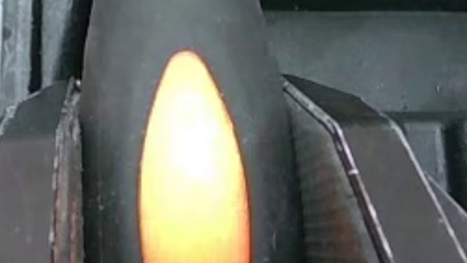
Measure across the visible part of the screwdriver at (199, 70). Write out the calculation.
Real span ≈ 2.2 cm
Edges: (84, 75), (275, 67)
Apparent span = √((275 − 84)² + (75 − 67)²) = 191 px
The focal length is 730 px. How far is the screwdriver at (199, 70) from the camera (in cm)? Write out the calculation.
Depth = focal length × real span / apparent span = 730 × 2.2 / 191 = 8.4 cm
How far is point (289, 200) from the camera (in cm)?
7.7
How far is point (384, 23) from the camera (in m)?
0.120
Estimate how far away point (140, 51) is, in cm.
8.1
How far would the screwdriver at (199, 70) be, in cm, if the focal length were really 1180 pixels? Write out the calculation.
Depth = focal length × real span / apparent span = 1180 × 2.2 / 191 = 13.6 cm
